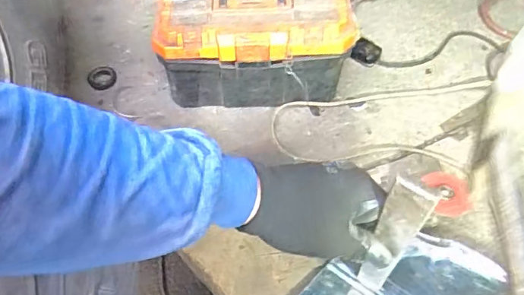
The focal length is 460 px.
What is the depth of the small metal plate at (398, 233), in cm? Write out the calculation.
Endpoints: (419, 184), (370, 290)
Actual size: about 10.4 cm
Size in the image = sqrt((419 - 370)^2 + (290 - 184)^2) = 117 px
Depth = focal length * actual size / size in the image = 460 * 10.4 / 117 = 40.9 cm
